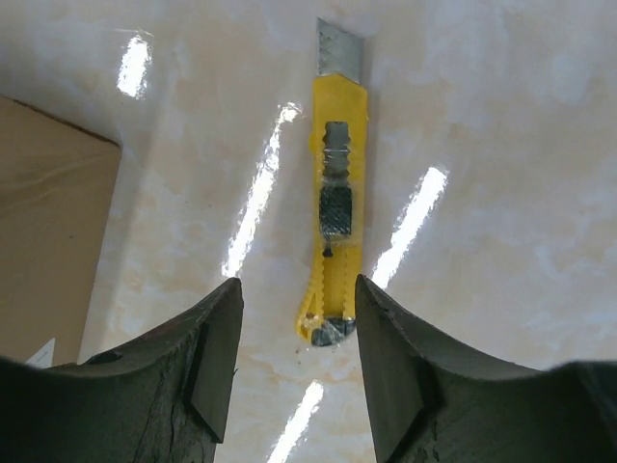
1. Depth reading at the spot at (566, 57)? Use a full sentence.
Measured from the camera, the spot at (566, 57) is 15 cm away.
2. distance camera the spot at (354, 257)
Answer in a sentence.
The distance between the camera and the spot at (354, 257) comes out to 18 cm.
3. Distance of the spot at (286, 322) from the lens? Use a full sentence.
Seen from the camera, the spot at (286, 322) lies at a depth of 20 cm.
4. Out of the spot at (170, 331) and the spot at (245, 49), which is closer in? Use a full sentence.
For the spot at (170, 331) versus the spot at (245, 49), closer to the camera is the spot at (170, 331).
